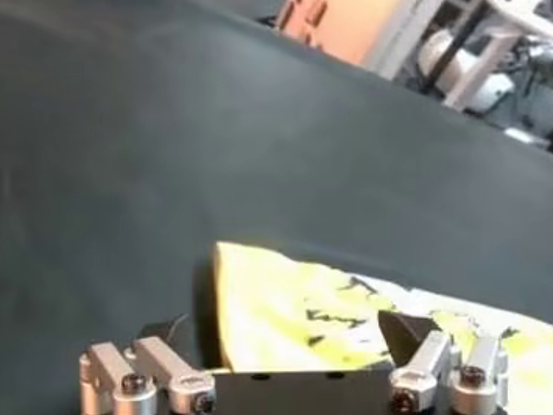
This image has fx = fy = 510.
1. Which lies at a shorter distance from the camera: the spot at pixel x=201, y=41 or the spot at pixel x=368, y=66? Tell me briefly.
That would be the spot at pixel x=201, y=41.
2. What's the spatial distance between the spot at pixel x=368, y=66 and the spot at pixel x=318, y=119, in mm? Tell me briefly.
876 mm
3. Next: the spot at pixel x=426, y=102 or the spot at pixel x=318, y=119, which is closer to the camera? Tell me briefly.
The spot at pixel x=318, y=119 is closer.
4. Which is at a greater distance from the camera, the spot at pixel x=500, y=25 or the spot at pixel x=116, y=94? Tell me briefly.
It would be the spot at pixel x=500, y=25.
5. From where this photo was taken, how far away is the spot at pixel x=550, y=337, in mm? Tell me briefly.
Around 368 mm.
